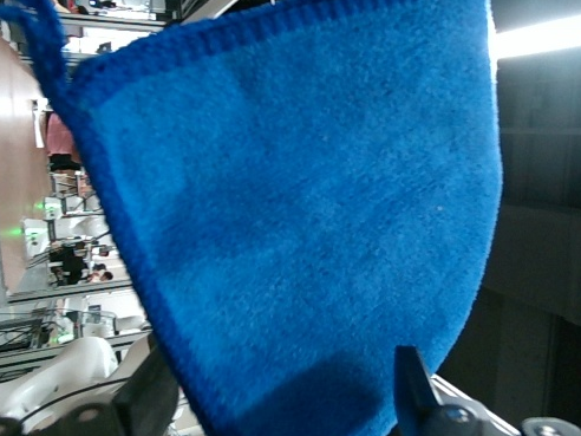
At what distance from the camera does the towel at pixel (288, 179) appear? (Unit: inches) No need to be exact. 5 inches.
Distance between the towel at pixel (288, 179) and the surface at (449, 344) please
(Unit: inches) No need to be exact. 4 inches.
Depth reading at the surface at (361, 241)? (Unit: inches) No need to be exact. 5 inches.
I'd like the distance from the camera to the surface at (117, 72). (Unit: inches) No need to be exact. 4 inches.
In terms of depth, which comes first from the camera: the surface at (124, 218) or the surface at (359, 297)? The surface at (124, 218).
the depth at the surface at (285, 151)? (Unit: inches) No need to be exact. 5 inches.
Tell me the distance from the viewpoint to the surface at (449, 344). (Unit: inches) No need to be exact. 6 inches.
